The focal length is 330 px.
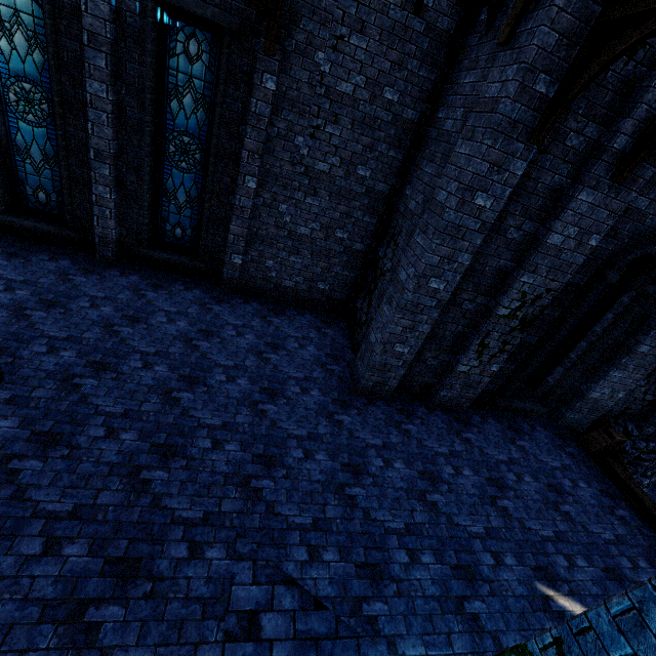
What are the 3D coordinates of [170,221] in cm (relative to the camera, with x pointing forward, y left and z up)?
(833, 399, 269)

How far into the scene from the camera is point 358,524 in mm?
4875

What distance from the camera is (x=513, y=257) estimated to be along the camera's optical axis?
19.7 ft

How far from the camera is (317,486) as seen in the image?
5164mm

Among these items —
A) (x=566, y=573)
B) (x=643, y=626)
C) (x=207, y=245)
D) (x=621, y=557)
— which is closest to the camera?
(x=643, y=626)

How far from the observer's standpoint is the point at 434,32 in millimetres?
6402

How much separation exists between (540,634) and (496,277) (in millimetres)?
5184

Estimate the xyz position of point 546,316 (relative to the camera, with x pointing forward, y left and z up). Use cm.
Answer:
(687, -458, 25)

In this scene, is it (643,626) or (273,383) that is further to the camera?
(273,383)

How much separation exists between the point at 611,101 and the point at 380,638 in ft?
25.5

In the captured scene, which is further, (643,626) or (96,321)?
(96,321)

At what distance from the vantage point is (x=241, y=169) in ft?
24.2

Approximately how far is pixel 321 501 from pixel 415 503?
65.5 inches

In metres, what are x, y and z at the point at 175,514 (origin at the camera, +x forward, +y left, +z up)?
(4.23, 1.96, -2.40)

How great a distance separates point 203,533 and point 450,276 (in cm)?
537

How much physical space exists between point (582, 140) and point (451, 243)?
2376 millimetres

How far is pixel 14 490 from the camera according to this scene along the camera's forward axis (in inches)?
153

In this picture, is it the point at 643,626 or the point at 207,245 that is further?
the point at 207,245

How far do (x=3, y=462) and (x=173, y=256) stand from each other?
18.4 feet

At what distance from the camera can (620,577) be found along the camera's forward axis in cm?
556

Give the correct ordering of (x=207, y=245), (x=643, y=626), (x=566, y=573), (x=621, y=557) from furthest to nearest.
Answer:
(x=207, y=245), (x=621, y=557), (x=566, y=573), (x=643, y=626)

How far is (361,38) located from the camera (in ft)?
20.8

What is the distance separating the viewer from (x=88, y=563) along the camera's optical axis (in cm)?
358
